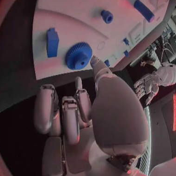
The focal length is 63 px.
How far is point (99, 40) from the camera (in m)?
0.129
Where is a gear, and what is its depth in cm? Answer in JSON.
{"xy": [79, 56], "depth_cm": 11.0}
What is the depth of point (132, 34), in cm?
16.4
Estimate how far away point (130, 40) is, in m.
0.195
